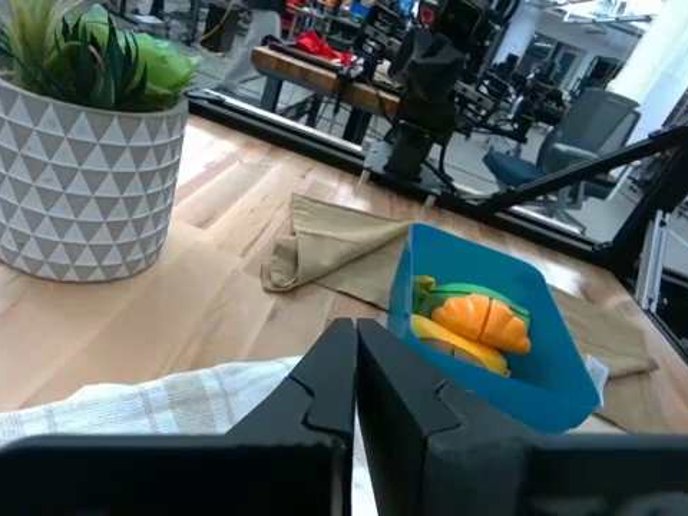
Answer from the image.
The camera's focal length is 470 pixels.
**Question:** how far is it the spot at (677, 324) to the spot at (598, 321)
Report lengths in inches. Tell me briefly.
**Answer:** Going straight from the spot at (677, 324) to the spot at (598, 321) covers 12.1 inches.

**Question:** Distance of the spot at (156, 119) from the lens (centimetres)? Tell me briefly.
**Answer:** In camera coordinates, the spot at (156, 119) has a depth of 28.1 centimetres.

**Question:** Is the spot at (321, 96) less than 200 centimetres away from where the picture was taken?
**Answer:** yes

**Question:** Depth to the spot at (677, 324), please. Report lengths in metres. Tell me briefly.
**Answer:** Along the camera's viewing axis, the spot at (677, 324) is 0.752 metres out.

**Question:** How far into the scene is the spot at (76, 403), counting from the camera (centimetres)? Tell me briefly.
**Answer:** The spot at (76, 403) is at a depth of 19.9 centimetres.

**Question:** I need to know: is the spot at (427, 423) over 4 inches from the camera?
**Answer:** no

